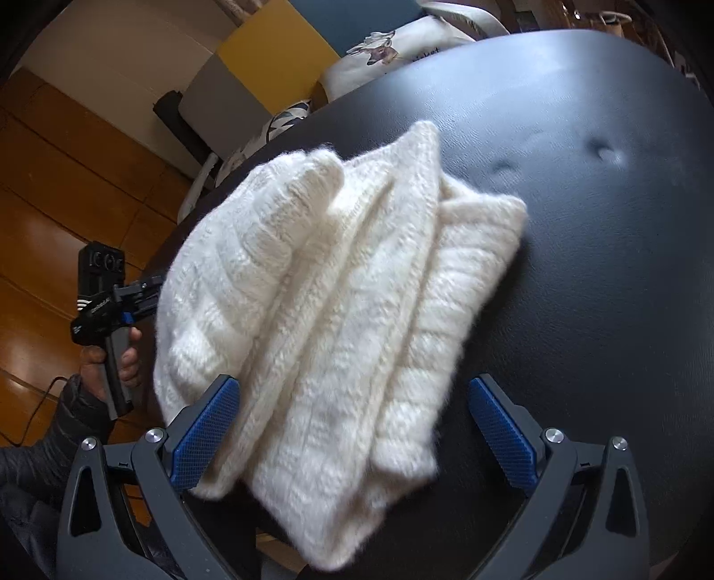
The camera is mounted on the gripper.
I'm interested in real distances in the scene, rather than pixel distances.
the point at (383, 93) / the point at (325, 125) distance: 9.0 cm
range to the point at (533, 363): 9.9 cm
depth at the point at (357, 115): 27.7 cm
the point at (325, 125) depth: 31.6 cm
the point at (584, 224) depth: 10.2 cm
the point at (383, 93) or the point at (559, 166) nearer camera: the point at (559, 166)
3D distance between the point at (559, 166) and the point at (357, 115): 24.3 cm
